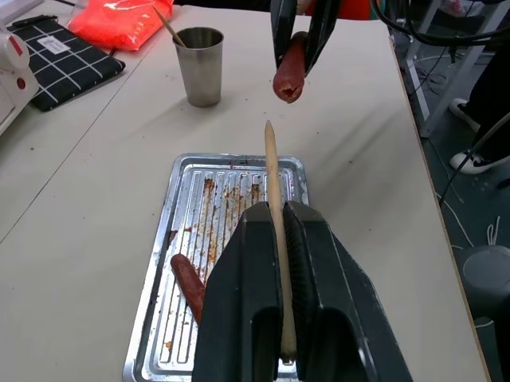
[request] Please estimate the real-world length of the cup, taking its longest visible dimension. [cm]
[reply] around 9.6 cm
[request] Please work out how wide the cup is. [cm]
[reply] around 5.0 cm
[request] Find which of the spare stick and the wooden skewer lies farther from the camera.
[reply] the spare stick
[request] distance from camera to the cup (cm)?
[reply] around 37.0 cm
